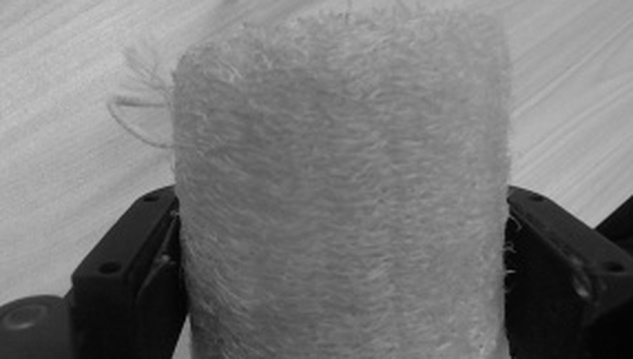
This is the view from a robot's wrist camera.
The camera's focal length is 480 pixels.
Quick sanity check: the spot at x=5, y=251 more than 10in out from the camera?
no
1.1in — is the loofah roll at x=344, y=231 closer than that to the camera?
no
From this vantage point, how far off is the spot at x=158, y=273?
The camera is 2.9in from the spot at x=158, y=273.
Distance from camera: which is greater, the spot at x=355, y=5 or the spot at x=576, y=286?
The spot at x=355, y=5 is farther.
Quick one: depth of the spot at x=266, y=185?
Around 2.6in.
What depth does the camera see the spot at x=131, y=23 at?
Estimated at 7.3in.
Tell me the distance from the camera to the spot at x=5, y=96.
Roughly 6.7in from the viewpoint.
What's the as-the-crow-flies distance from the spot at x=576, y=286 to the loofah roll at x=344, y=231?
I'd say 1.4in.
